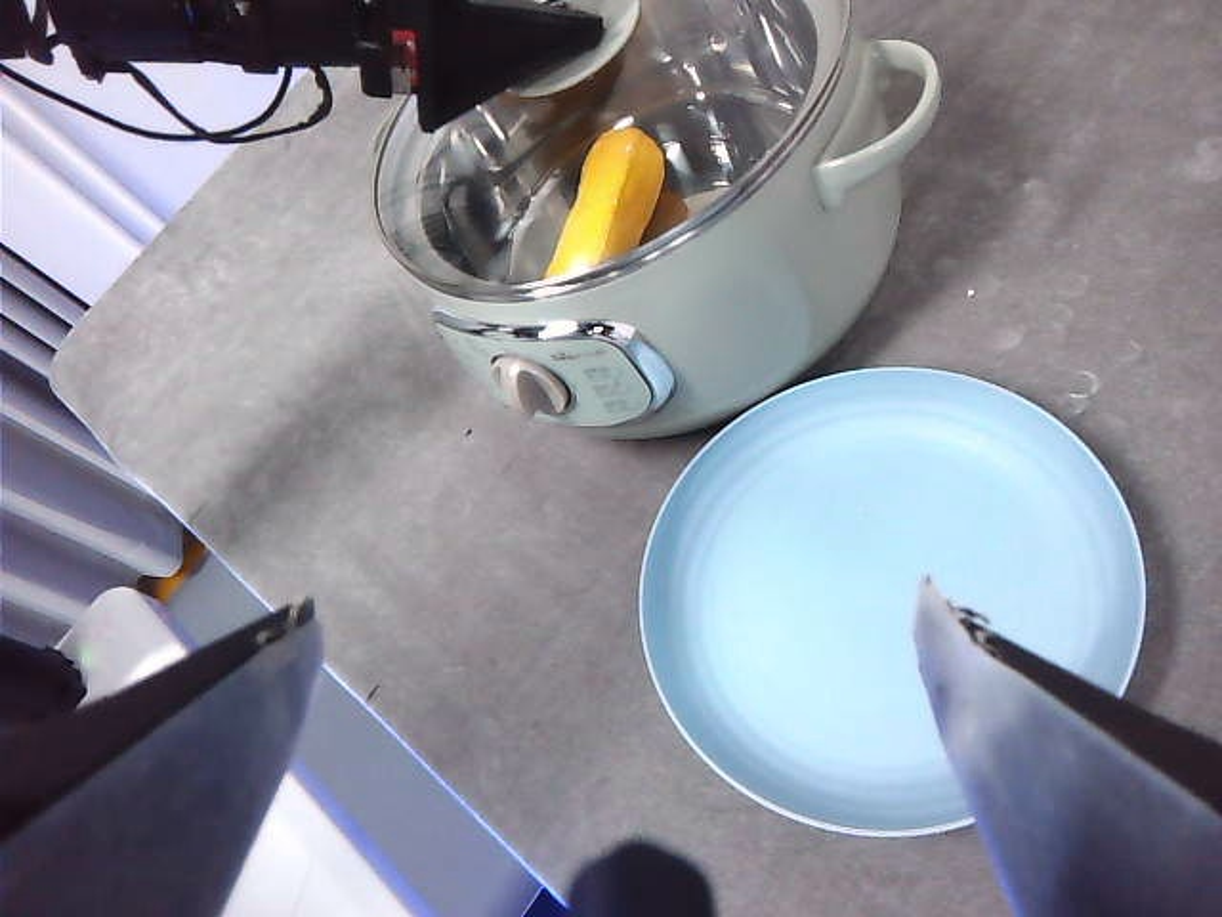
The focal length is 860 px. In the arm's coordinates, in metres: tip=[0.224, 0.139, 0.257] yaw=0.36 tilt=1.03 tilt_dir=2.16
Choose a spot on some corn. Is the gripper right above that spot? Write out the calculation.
Corn: pixel (608, 197)
Going straight down, the gripper lands at: (853, 883)
Offset right in the picture ≈ -0.066 m
Offset up in the picture ≈ 0.309 m
Picture right, in the arm's axes = (cos(yaw), sin(yaw)) = (cos(0.36), sin(0.36)) = (0.936, 0.352)
Picture up, in the arm's axes = (-sin(yaw), cos(yaw)) = (-0.352, 0.936)
Move = offset right × picture right + offset up × picture up = -0.066 × (0.936, 0.352) + 0.309 × (-0.352, 0.936) = (-0.171, 0.266) m
Goal = tip + move = (0.224, 0.139) + (-0.171, 0.266) = (0.053, 0.405) m
Distance to move = √((-0.171)² + 0.266²) = 0.316 m
Lined up (within 0.02 m)? 0.316 ≥ 0.02, so no
